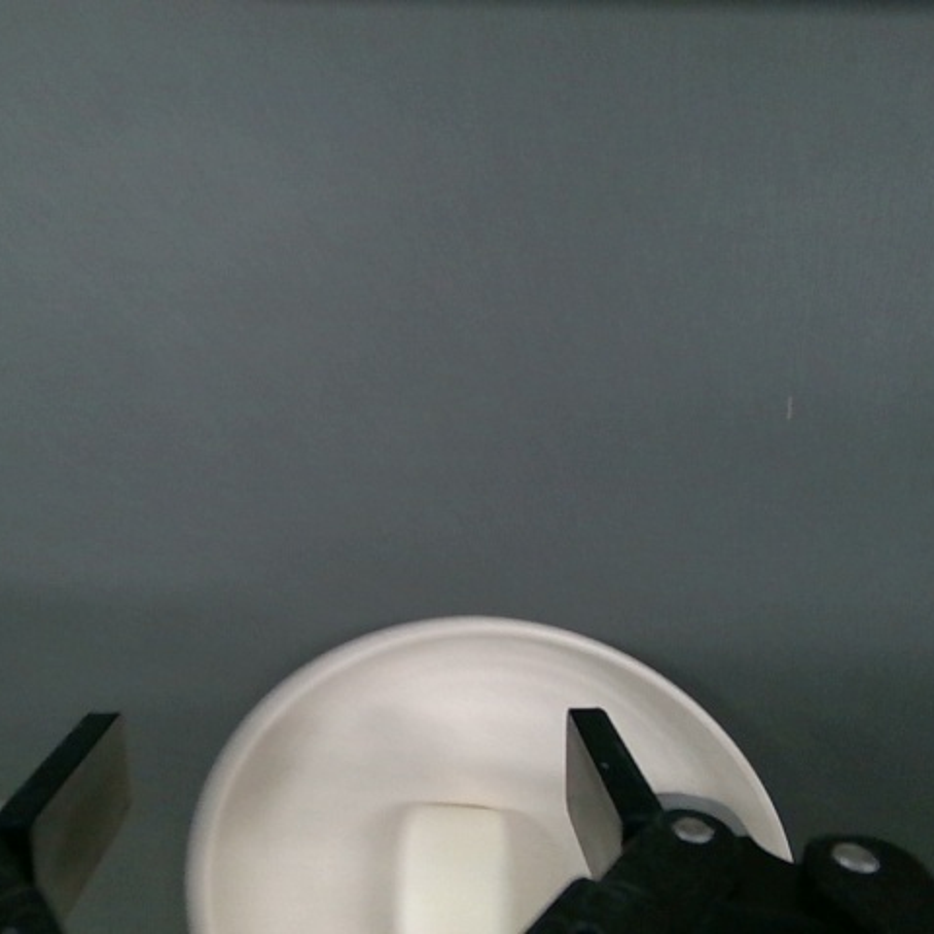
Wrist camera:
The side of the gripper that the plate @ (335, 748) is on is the left.
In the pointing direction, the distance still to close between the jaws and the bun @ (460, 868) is 9.4 centimeters.
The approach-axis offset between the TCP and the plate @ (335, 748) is 9.3 centimeters.
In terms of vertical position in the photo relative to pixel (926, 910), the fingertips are further up.
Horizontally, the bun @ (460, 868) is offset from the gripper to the right.
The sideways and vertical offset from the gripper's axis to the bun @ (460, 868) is 3.2 centimeters to the right and 8.6 centimeters down.
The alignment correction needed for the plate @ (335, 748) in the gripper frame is 1.1 centimeters to the left and 4.0 centimeters down.
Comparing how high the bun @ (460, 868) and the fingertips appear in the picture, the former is lower.
